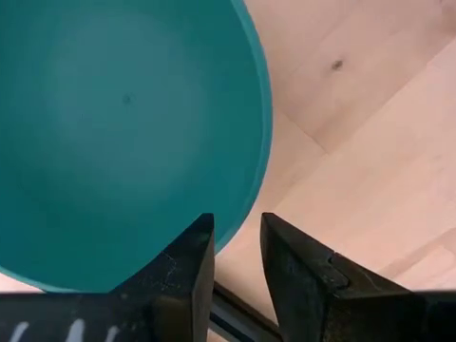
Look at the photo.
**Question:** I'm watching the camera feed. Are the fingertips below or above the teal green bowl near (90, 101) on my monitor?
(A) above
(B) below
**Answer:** B

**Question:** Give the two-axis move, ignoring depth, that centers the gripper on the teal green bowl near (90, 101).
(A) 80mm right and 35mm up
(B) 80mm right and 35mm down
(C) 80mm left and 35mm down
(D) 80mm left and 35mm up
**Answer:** D

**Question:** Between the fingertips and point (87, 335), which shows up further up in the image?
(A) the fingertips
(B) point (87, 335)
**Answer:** A

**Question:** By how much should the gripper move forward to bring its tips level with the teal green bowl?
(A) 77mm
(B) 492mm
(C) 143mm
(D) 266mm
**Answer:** A

